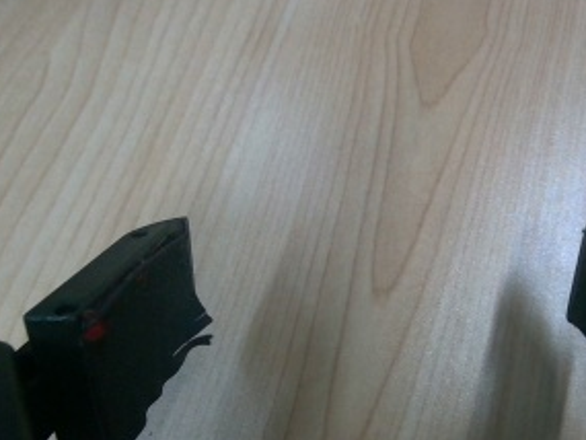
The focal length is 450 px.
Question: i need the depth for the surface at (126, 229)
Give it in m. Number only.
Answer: 0.135

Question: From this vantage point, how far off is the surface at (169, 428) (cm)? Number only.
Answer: 11.2

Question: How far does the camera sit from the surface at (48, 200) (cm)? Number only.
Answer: 14.4

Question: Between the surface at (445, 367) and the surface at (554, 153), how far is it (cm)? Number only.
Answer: 6.7

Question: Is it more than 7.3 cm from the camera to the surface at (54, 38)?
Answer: Yes.

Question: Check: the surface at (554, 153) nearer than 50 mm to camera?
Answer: No.

